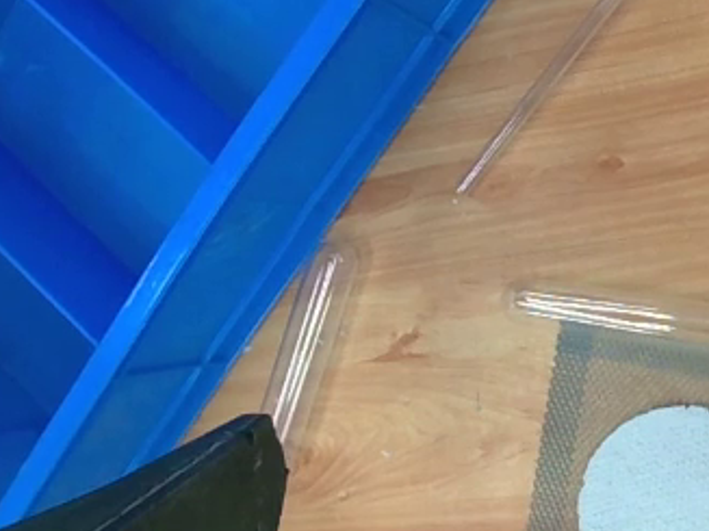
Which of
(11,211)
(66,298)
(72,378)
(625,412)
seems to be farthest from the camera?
(72,378)

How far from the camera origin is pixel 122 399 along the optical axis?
0.361 m

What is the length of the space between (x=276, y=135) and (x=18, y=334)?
0.208 m

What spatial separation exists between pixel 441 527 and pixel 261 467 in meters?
0.245

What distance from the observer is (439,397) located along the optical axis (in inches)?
14.65

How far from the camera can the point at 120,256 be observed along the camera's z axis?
0.435 meters

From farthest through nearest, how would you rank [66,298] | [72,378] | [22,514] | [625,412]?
1. [72,378]
2. [66,298]
3. [22,514]
4. [625,412]

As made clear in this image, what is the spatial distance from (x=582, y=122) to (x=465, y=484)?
149mm

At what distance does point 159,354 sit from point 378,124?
0.115m

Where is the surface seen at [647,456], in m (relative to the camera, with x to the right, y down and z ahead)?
(0.108, 0.071, 0.330)

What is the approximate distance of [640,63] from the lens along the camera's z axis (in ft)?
1.097

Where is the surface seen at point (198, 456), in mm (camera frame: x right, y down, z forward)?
(-20, 25, 128)

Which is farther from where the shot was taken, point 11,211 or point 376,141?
point 11,211

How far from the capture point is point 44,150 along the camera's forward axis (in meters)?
0.452

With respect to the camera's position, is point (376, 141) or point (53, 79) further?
point (53, 79)

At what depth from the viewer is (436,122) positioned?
373 millimetres

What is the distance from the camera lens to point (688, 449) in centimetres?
32.3

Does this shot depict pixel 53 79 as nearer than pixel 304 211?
No

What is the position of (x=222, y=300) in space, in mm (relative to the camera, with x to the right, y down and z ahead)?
(-47, 13, 363)

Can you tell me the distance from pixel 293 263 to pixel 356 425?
0.071 metres

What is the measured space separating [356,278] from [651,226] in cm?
12.3

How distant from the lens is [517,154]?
0.357m

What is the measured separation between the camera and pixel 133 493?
0.114 meters
